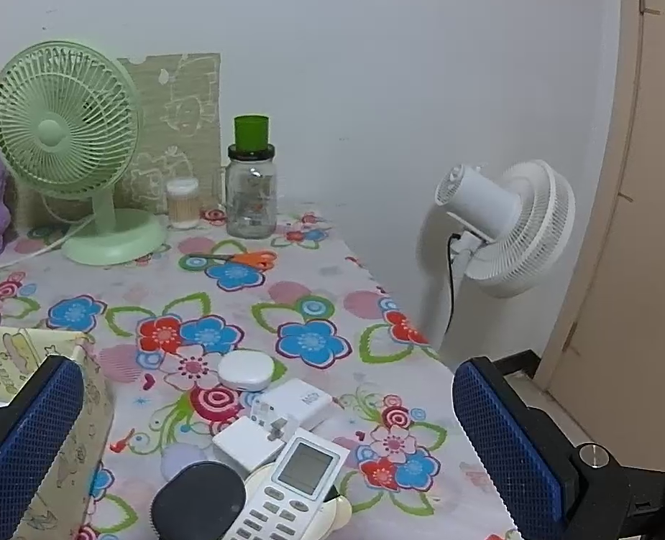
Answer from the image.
The spot at (522, 509) has a depth from the camera of 7.8 cm.
When the spot at (355, 470) and the spot at (226, 218) are compared by camera distance, the farther is the spot at (226, 218).
The estimated distance from the spot at (527, 198) to the spot at (392, 379) is 53.8 cm.
From the lens, the spot at (392, 379) is about 43.8 cm away.
Between the spot at (527, 198) and the spot at (92, 398), the one lying at greater depth is the spot at (527, 198).
The z-distance from the camera to the spot at (552, 23) is 85.4 cm.
